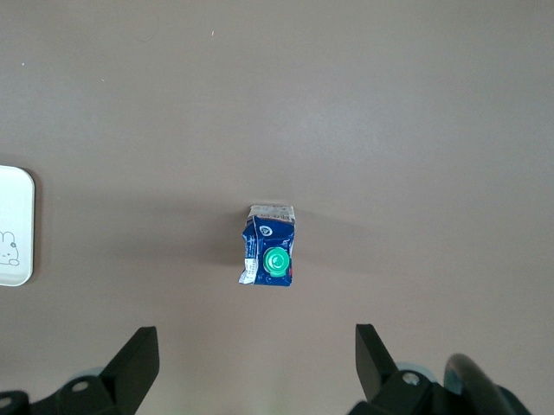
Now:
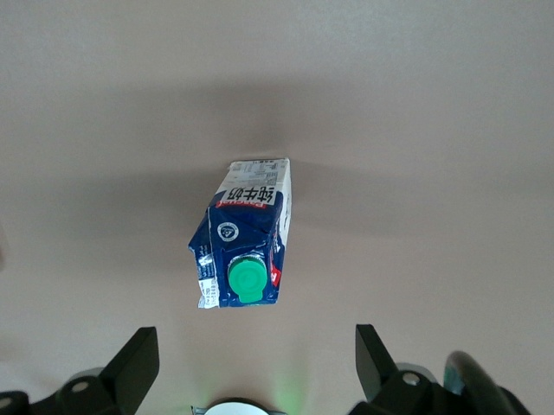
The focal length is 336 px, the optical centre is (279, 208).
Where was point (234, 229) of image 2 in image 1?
[269, 230]
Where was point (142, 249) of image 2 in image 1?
[166, 270]
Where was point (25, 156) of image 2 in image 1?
[93, 186]
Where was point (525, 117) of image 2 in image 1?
[448, 192]
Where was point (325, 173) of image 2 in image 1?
[318, 219]
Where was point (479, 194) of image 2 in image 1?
[424, 244]
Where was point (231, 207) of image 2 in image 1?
[266, 219]
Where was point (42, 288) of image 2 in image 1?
[66, 301]
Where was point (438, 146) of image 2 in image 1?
[395, 207]
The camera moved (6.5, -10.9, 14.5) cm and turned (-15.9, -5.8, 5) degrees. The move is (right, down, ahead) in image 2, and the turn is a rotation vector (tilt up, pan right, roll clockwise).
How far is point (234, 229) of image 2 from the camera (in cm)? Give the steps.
In image 1: (269, 230)
Lens distortion: small
Without the rotation = (269, 230) rotated by (15.9, 5.8, -5) degrees = (301, 135)
Disparity in y = 135 - 229 = -94 px
Pixels from centre = 135 - 208 = -73 px
Depth = (focal length × move down - pixels from centre × move ahead) / disparity = (336 × (-10.9) - (-73) × 14.5) / (-94) = (-3662.4 - (-1058.5)) / (-94) = -2603.9 / (-94) = 27.7 cm
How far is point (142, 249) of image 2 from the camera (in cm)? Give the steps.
In image 1: (166, 270)
Lens distortion: small
Without the rotation = (166, 270) rotated by (15.9, 5.8, -5) degrees = (206, 183)
Disparity in y = 183 - 249 = -66 px
Pixels from centre = 183 - 208 = -25 px
Depth = (focal length × move down - pixels from centre × move ahead) / disparity = (336 × (-10.9) - (-25) × 14.5) / (-66) = (-3662.4 - (-362.5)) / (-66) = -3299.9 / (-66) = 50.0 cm
